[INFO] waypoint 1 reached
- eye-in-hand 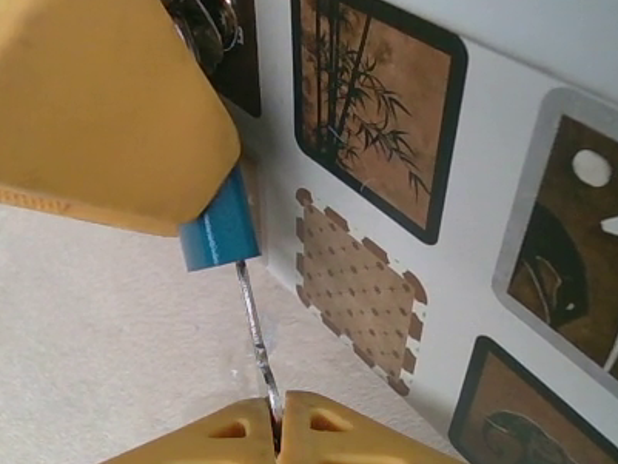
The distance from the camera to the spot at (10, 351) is 0.205 meters.
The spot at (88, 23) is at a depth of 0.063 meters.
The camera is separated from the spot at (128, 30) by 0.067 meters.
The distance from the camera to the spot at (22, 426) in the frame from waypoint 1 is 0.188 meters.
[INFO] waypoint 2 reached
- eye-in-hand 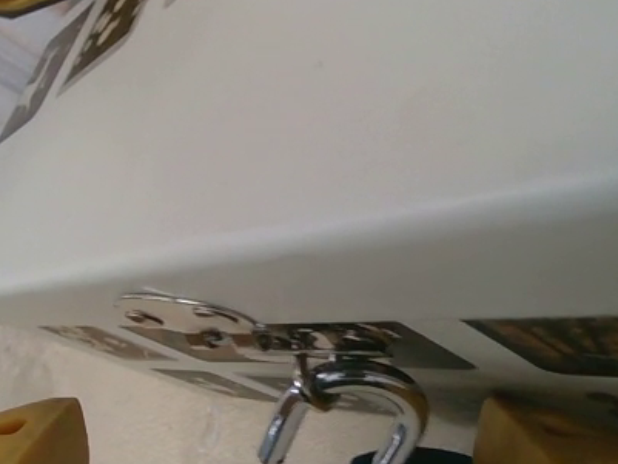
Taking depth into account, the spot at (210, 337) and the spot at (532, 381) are 0.050 meters apart.
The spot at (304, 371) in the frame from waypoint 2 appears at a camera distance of 0.093 meters.
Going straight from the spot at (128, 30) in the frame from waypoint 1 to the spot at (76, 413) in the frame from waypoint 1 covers 0.152 meters.
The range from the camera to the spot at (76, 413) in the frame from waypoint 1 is 0.186 meters.
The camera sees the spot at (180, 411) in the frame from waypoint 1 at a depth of 0.177 meters.
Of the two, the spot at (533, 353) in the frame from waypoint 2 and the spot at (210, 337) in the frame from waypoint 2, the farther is the spot at (210, 337) in the frame from waypoint 2.
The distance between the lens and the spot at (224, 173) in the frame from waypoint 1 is 0.086 meters.
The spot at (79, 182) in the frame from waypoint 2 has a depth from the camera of 0.103 meters.
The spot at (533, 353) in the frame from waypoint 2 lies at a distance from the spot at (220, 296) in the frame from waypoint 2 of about 0.038 meters.
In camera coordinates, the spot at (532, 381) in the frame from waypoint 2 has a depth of 0.082 meters.
